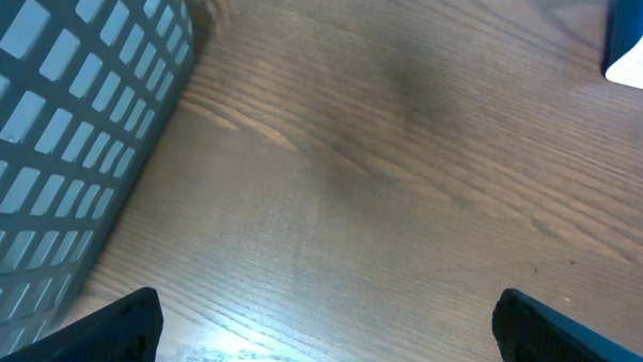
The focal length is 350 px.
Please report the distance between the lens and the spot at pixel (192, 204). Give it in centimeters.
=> Looks like 33.4 cm.
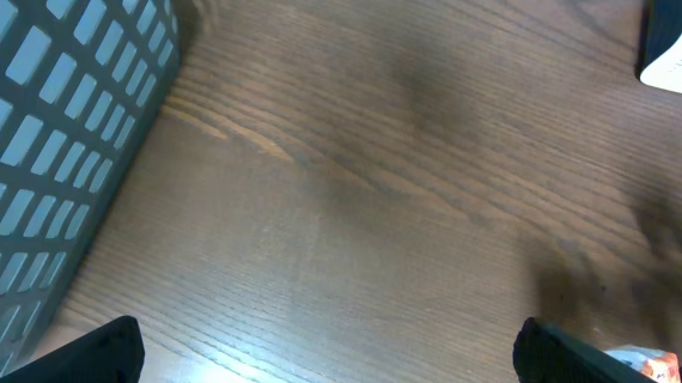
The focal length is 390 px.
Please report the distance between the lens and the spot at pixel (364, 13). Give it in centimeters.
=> Looks like 37.8 cm.
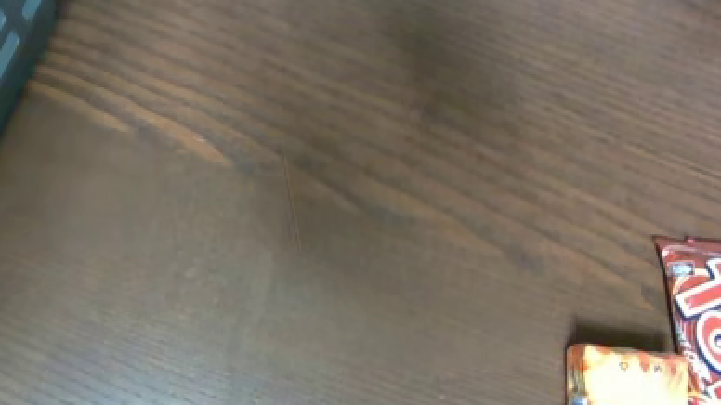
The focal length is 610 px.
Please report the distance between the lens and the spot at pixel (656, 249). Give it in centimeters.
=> Looks like 36.6 cm.
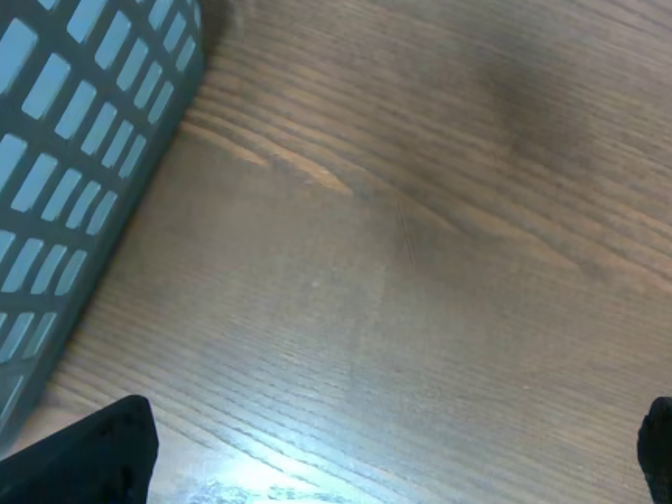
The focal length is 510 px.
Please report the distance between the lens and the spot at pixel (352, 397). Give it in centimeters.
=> Looks like 32.4 cm.
